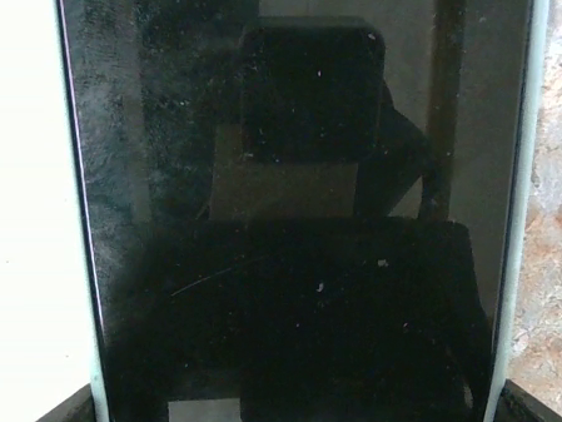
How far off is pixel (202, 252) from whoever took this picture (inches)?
Somewhere near 3.2 inches.

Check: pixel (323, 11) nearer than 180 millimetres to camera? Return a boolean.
True

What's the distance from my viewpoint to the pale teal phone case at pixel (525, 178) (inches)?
Depth: 3.2 inches.

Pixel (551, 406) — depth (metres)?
0.099 metres, roughly.

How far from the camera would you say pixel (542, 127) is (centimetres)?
The depth is 8.7 centimetres.

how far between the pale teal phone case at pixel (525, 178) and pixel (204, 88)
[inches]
Best guess: 2.2 inches.

